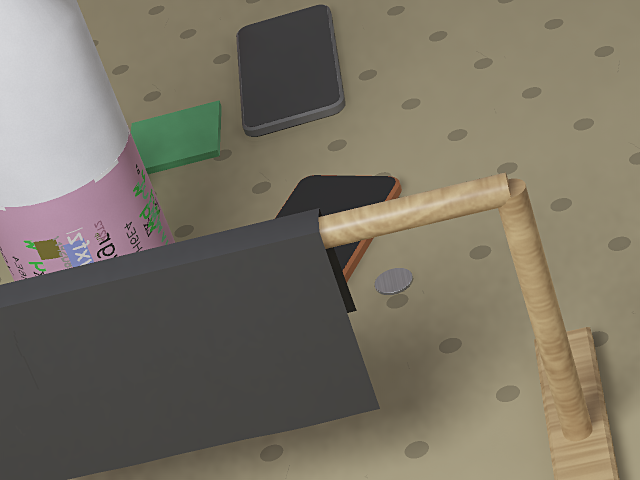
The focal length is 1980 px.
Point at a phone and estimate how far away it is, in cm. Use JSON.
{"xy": [289, 71], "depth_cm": 134.1}
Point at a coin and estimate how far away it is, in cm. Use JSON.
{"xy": [393, 281], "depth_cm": 112.7}
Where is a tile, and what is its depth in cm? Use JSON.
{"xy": [179, 137], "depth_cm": 131.8}
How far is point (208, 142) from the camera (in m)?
1.30
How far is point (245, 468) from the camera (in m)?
1.03
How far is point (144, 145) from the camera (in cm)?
132.3
